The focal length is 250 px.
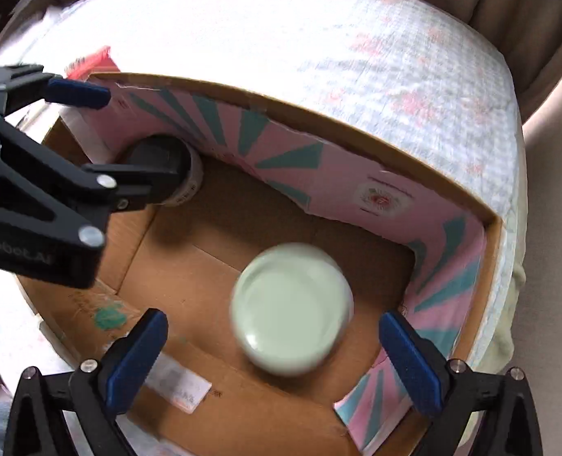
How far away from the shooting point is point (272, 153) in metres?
0.146

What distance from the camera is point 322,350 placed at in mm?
133

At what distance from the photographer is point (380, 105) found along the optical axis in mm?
220

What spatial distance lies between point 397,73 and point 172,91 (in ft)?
0.813

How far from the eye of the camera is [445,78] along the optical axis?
0.230m

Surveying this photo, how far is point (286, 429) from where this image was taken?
11.5cm

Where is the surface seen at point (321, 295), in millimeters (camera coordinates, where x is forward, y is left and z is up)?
(140, -23, -39)

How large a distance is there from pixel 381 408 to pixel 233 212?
0.176 m

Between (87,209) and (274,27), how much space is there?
33.5 centimetres

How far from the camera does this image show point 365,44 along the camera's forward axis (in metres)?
0.243

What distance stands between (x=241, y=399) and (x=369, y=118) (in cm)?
25.7

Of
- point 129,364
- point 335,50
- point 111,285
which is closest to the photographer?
point 129,364

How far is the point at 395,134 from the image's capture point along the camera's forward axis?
211 millimetres

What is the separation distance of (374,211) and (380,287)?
6.5 cm

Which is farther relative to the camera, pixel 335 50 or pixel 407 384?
pixel 335 50

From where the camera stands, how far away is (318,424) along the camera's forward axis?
0.414 ft

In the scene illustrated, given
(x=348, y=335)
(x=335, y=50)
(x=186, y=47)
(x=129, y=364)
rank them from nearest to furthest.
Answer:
(x=129, y=364)
(x=348, y=335)
(x=335, y=50)
(x=186, y=47)

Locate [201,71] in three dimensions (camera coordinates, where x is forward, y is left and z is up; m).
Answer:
(0.246, 0.093, 0.188)

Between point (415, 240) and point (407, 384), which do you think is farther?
point (415, 240)

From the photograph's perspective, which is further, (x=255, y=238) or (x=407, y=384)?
(x=255, y=238)

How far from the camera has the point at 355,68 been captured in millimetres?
233

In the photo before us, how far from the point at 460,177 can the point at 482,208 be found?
5.26 inches

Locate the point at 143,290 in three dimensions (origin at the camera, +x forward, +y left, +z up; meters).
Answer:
(0.193, 0.122, -0.054)
